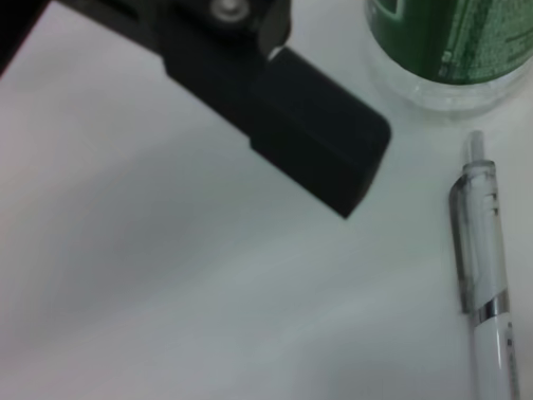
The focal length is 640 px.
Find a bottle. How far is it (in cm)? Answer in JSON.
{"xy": [459, 29], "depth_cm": 16.5}
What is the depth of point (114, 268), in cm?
21.3
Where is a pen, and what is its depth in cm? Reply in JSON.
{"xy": [473, 200], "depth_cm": 21.4}
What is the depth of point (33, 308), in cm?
21.0
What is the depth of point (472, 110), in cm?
21.7
